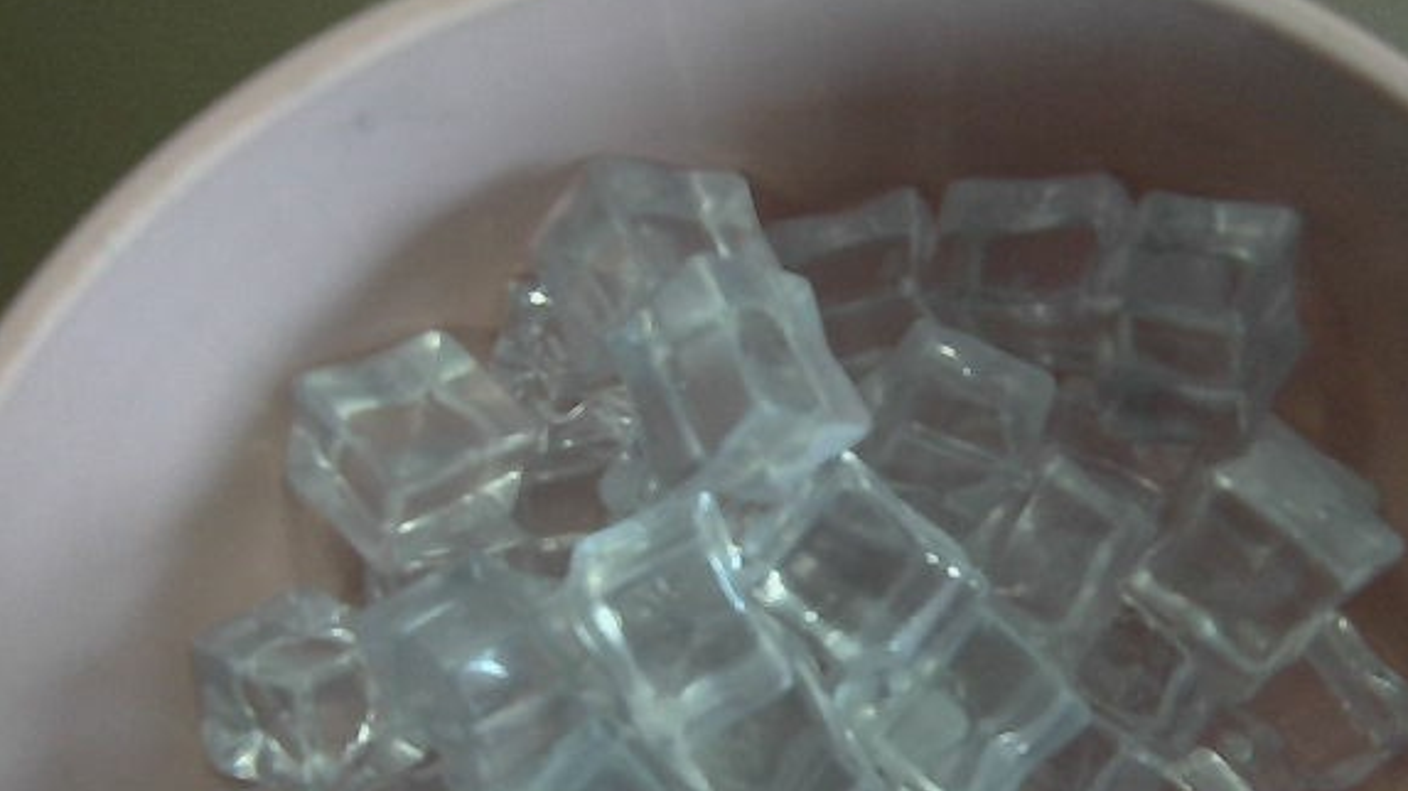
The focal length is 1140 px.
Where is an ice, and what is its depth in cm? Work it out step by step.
Position in the image: (743, 396)
Edge pixels: (681, 273), (782, 494)
Size in pixels = √((782 − 681)² + (494 − 273)²) = 243 px
Physical size ≈ 2.9 cm
Distance from the camera = focal length × physical size / size in pixels = 1140 × 2.9 / 243 = 13.6 cm
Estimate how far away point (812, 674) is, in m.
0.146
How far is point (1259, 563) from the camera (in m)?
0.144
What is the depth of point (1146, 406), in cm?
14.5
